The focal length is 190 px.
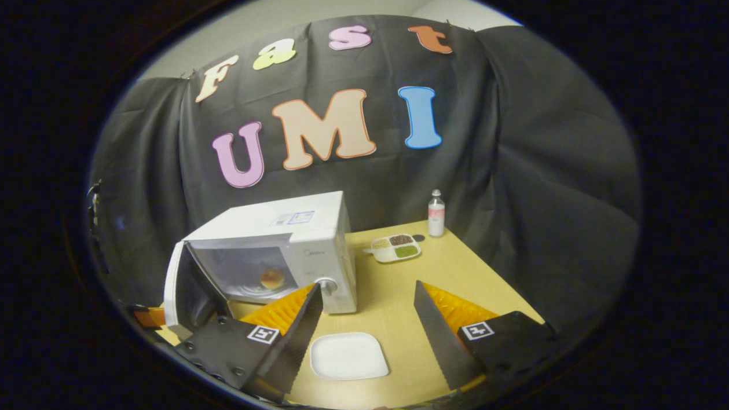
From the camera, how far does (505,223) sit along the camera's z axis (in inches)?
30.89

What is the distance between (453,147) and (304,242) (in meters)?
0.729

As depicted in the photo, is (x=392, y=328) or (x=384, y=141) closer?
(x=392, y=328)

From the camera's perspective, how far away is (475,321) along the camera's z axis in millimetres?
71

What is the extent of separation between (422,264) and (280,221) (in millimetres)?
437

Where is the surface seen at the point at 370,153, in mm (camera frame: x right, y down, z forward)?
(22, -227, 705)

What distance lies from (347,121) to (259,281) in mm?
693

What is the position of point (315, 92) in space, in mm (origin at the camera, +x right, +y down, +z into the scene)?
(-190, -499, 586)

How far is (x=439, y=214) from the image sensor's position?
0.647m

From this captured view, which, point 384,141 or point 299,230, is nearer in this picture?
point 299,230

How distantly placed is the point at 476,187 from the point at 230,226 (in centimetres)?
100.7

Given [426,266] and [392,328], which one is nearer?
[392,328]

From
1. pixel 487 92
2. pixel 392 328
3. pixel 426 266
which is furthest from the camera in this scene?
pixel 487 92

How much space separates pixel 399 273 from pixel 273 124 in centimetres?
77.2

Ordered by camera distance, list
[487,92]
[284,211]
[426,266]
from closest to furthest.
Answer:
[284,211], [426,266], [487,92]

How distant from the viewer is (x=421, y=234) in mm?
731

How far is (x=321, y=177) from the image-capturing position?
728mm

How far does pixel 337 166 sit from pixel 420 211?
430 millimetres

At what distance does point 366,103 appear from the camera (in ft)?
2.030

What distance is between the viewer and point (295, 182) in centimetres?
72.6

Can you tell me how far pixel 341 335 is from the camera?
31.3 cm

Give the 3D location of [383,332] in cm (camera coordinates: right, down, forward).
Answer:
(4.1, 31.6, 31.6)

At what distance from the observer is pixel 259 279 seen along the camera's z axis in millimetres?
459
